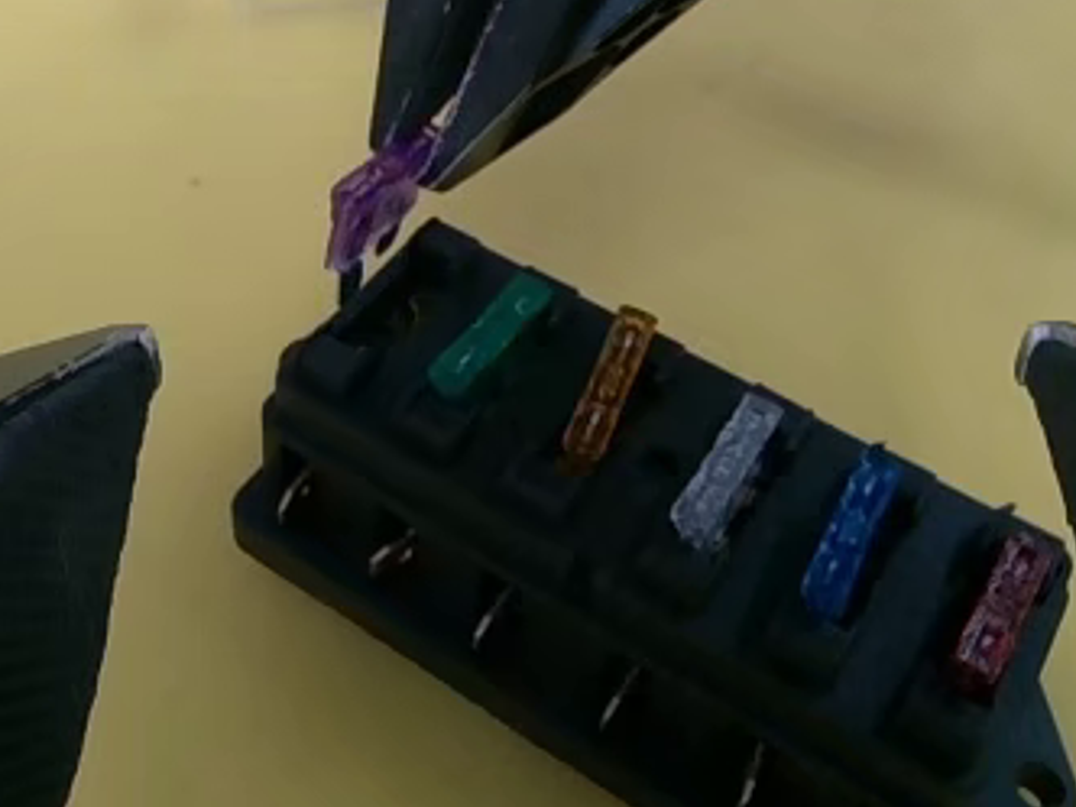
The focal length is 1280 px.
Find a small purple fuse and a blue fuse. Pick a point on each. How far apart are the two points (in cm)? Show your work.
Small purple fuse: pixel (374, 202), depth ≈ 16.0 cm
Blue fuse: pixel (841, 559), depth ≈ 14.0 cm
Offset in the image plane ≈ 6.6 cm
Depth offset = 16.0 - 14.0 = 2.0 cm
Total distance = √(offset in the image plane² + depth offset²) = √(6.6² + 2.0²) = 6.9 cm
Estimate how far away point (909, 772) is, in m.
0.13
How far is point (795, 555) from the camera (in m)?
0.15
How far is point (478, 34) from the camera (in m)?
0.15
